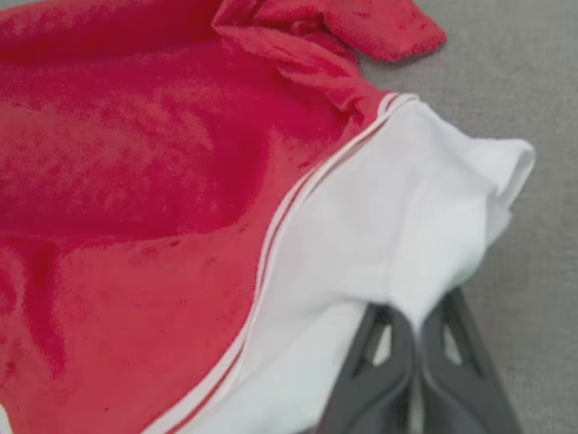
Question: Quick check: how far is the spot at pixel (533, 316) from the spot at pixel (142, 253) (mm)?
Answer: About 183 mm.

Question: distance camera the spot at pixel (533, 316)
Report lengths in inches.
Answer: Roughly 8.8 in from the viewpoint.

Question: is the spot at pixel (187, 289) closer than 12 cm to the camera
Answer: No.

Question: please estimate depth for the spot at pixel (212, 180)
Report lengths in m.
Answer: Roughly 0.288 m from the viewpoint.

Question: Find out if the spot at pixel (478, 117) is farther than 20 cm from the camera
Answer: Yes.

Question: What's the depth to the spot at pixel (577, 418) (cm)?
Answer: I'd say 20.1 cm.

